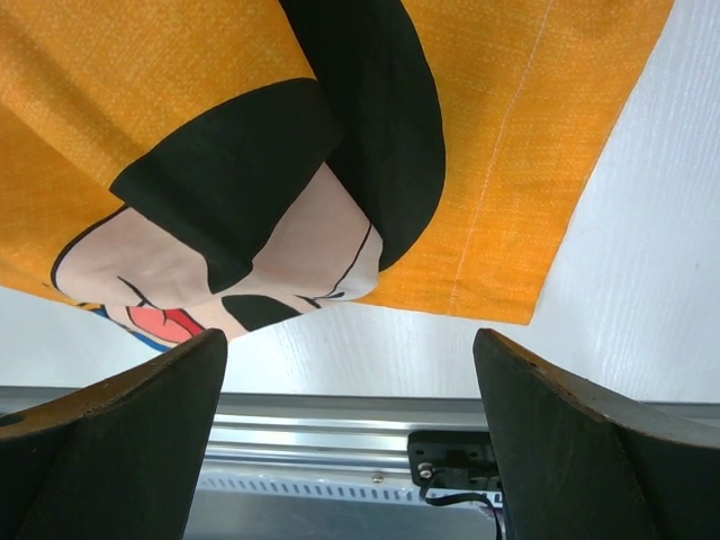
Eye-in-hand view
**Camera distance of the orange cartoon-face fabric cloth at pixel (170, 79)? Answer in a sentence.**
By my estimate, the orange cartoon-face fabric cloth at pixel (170, 79) is 13.3 cm from the camera.

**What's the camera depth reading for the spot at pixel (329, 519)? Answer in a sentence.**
The range from the camera to the spot at pixel (329, 519) is 45.3 cm.

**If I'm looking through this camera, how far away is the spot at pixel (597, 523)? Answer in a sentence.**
The spot at pixel (597, 523) has a depth from the camera of 7.5 cm.

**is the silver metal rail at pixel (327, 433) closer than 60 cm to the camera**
yes

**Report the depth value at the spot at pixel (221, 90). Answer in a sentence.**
Relative to the camera, the spot at pixel (221, 90) sits at a depth of 13.7 cm.

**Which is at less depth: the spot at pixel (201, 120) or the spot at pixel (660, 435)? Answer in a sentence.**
Out of the spot at pixel (201, 120) and the spot at pixel (660, 435), closest to the camera is the spot at pixel (660, 435).

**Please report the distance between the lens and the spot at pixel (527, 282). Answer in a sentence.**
From the lens, the spot at pixel (527, 282) is about 23.5 cm away.

